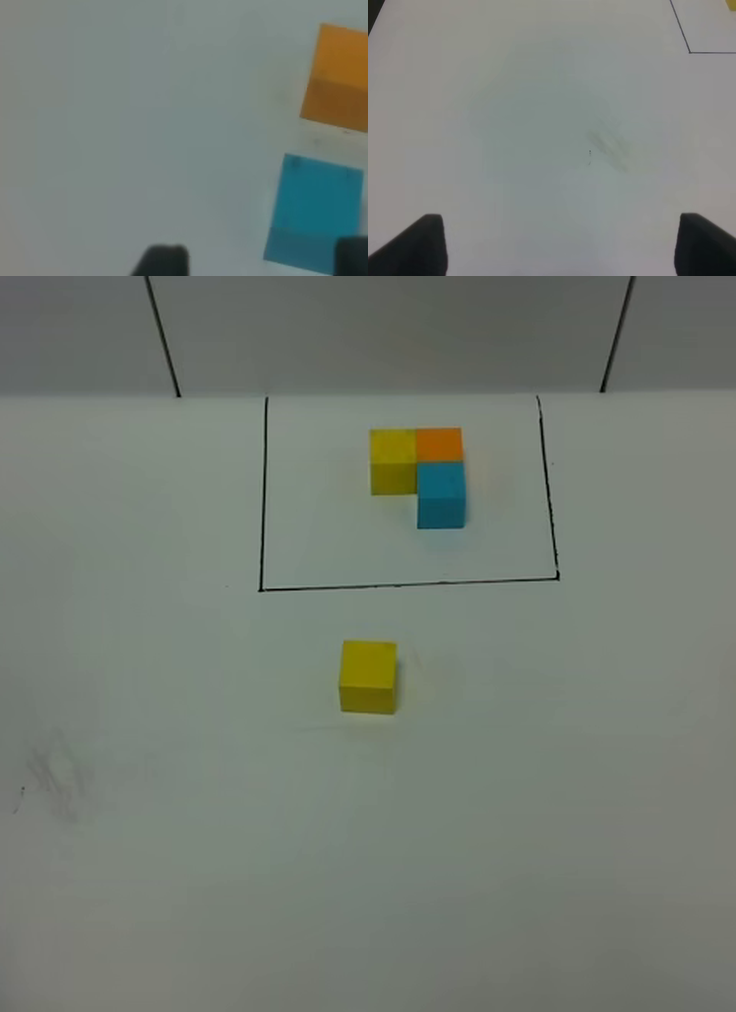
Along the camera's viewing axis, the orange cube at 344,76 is 32.4 centimeters out.
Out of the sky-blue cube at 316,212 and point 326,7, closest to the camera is the sky-blue cube at 316,212.
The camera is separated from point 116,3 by 39.2 centimeters.
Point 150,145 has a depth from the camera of 33.9 centimeters.
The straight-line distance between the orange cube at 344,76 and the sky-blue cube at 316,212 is 7.8 centimeters.
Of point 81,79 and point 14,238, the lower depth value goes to point 14,238.
